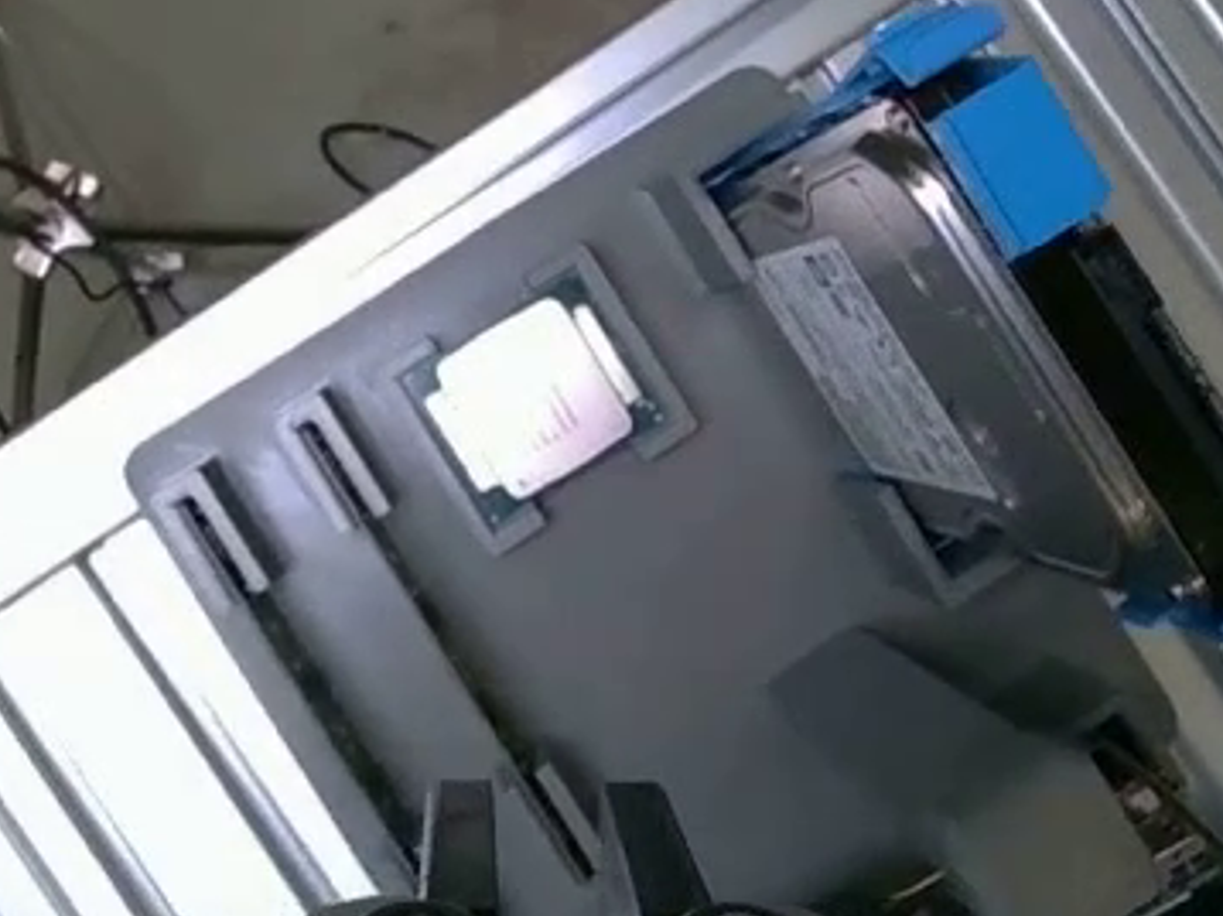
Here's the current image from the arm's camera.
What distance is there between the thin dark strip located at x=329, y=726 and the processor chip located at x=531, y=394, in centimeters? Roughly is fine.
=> 10 cm
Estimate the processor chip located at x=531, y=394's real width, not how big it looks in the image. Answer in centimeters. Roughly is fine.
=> 5 cm
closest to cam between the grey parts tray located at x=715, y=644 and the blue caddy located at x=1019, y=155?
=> the blue caddy
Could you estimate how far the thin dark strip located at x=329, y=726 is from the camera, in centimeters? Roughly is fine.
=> 34 cm
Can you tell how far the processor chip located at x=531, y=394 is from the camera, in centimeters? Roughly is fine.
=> 35 cm
